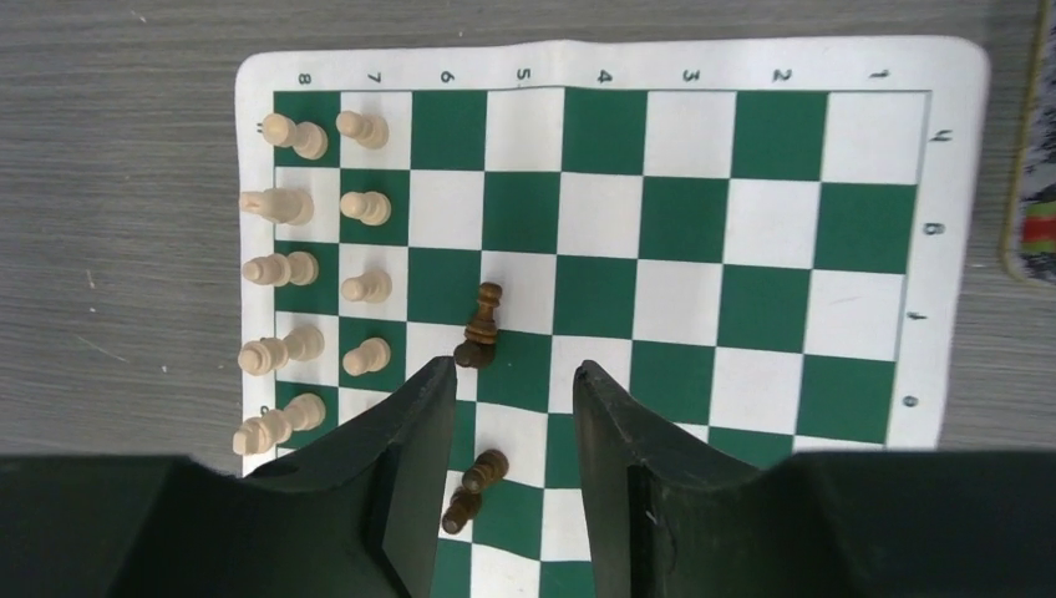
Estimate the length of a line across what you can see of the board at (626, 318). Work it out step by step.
Actual size ~ 33.5 cm
Edges: (243, 323), (954, 314)
Size in pixels = sqrt((954 - 243)**2 + (323 - 314)**2) = 711 px
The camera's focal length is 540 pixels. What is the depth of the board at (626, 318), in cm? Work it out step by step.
Depth = focal length * actual size / size in pixels = 540 * 33.5 / 711 = 25.4 cm
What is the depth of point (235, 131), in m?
0.277
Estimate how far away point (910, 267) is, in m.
0.225
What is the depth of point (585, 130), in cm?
24.3
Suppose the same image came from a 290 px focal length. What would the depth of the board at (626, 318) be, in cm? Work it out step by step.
Depth = focal length * actual size / size in pixels = 290 * 33.5 / 711 = 13.7 cm
